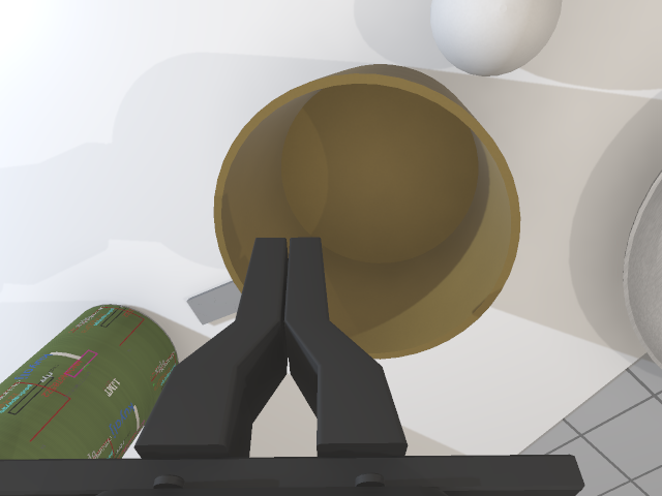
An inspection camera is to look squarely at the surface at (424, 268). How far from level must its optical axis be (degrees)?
2°

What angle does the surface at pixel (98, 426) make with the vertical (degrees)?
0°

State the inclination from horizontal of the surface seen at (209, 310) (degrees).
0°

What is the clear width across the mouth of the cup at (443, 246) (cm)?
9.1 centimetres

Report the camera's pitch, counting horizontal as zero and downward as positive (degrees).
64°

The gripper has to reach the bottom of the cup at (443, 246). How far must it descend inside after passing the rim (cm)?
6.7 centimetres

